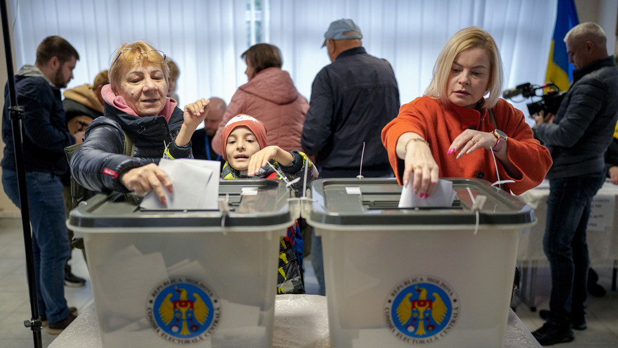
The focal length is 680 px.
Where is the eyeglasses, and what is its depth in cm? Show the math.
Location: (137, 55)
Edges: (116, 55), (165, 56)
Size in the image = √((165 − 116)² + (56 − 55)²) = 49 px
Physical size ≈ 15.3 cm
Distance = focal length × physical size / size in the image = 680 × 15.3 / 49 = 212.3 cm
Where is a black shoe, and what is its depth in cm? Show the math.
Location: (574, 320)
Edges: (539, 313), (587, 326)
Size in the image = √((587 − 539)² + (326 − 313)²) = 50 px
Physical size ≈ 27.3 cm
Distance = focal length × physical size / size in the image = 680 × 27.3 / 50 = 371.3 cm
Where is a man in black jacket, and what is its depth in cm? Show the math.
Location: (349, 113)
Edges: (323, 294), (358, 28)
Size in the image = √((358 − 323)² + (294 − 28)²) = 268 px
Physical size ≈ 134.7 cm
Distance = focal length × physical size / size in the image = 680 × 134.7 / 268 = 341.8 cm
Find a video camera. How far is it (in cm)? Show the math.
Location: (546, 99)
Edges: (502, 92), (562, 101)
Size in the image = √((562 − 502)² + (101 − 92)²) = 61 px
Physical size ≈ 31.7 cm
Distance = focal length × physical size / size in the image = 680 × 31.7 / 61 = 353.4 cm
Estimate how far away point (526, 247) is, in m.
3.731
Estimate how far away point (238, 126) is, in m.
2.491
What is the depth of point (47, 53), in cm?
343.7
